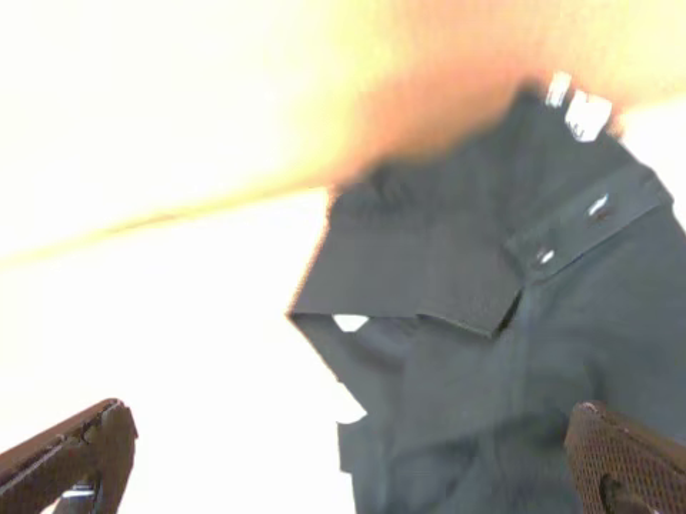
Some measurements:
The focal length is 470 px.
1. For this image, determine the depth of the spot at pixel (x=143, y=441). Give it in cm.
The spot at pixel (x=143, y=441) lies at roughly 41.2 cm from the camera.
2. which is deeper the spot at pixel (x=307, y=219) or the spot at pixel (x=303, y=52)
Of the spot at pixel (x=307, y=219) and the spot at pixel (x=303, y=52), the more distant from the viewpoint is the spot at pixel (x=307, y=219).
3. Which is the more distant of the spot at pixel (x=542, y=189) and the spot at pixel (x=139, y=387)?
Between the spot at pixel (x=542, y=189) and the spot at pixel (x=139, y=387), the one lying at greater depth is the spot at pixel (x=139, y=387).
